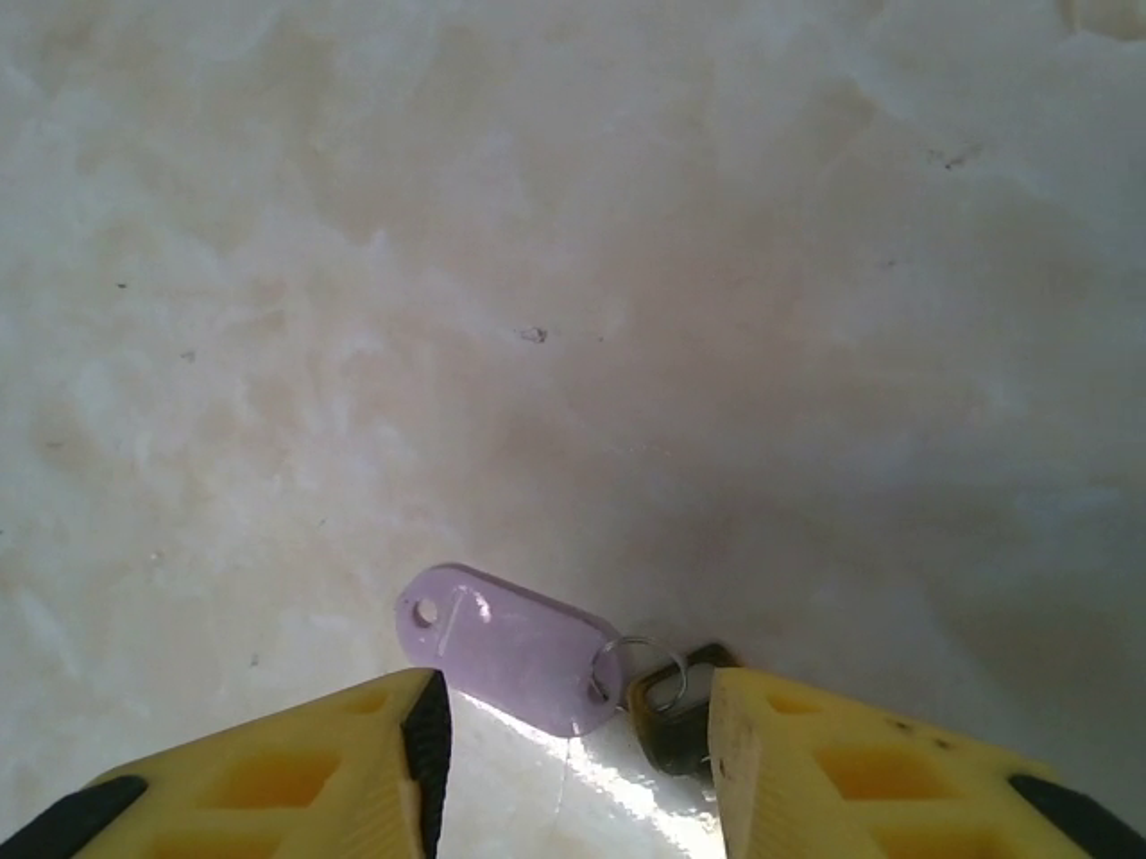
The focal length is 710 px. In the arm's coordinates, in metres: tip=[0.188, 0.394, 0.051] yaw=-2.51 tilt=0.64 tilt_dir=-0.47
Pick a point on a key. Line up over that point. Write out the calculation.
Key: pixel (511, 648)
Spot straight below the gripper: (645, 648)
Gap right in the image: about -0.027 m
Gap up in the image: about -0.001 m
Image right, in the arm's axes = (cos(yaw), sin(yaw)) = (cos(-2.51), sin(-2.51)) = (-0.807, -0.590)
Image up, in the arm's axes = (-sin(yaw), cos(yaw)) = (0.590, -0.807)
Move = gap right * image right + gap up * image up = -0.027 * (-0.807, -0.590) + (-0.001) * (0.590, -0.807) = (0.021, 0.017) m
Target = tip + move = (0.188, 0.394) + (0.021, 0.017) = (0.209, 0.411) m
Length of the move = sqrt(0.021^2 + 0.017^2) = 0.027 m
Lined up before moving (within 0.02 m)? 0.027 >= 0.02, so no
